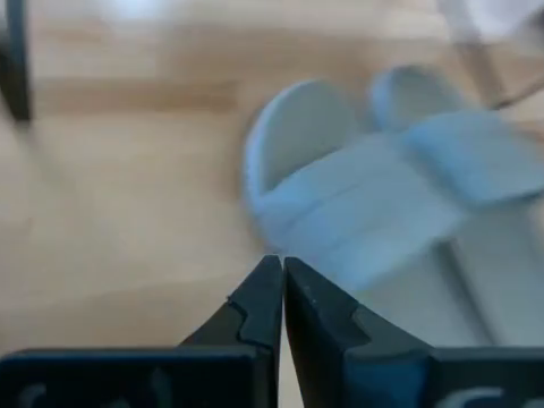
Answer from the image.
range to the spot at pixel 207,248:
22 cm
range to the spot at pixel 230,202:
23 cm
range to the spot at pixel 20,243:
18 cm
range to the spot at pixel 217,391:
4 cm
